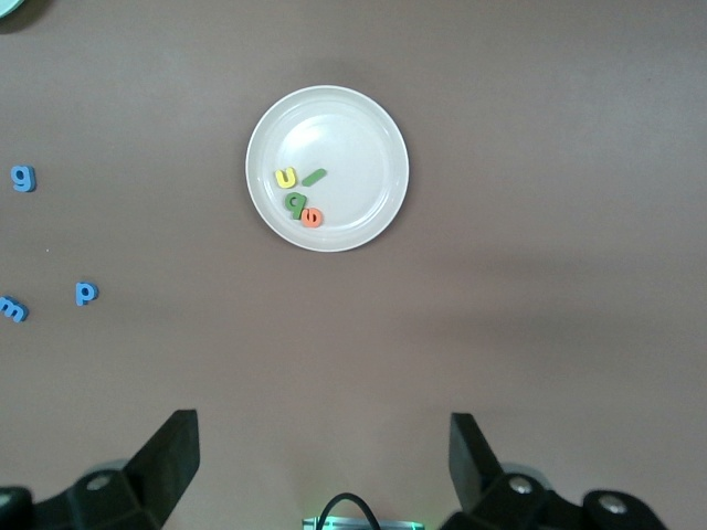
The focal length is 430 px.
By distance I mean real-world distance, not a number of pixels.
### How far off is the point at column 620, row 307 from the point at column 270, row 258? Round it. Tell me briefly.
Roughly 48 cm in a straight line.

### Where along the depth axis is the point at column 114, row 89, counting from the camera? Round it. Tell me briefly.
Estimated at 52 cm.

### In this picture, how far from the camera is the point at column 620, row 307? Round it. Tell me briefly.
58 cm from the camera.

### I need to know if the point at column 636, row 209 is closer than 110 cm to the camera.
yes

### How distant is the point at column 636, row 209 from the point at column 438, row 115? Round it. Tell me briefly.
Roughly 29 cm.

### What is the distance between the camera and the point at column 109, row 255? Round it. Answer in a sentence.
The point at column 109, row 255 sits about 58 cm away.

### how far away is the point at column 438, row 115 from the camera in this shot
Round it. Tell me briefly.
Roughly 52 cm from the viewpoint.

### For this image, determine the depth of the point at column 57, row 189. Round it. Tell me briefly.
56 cm, roughly.

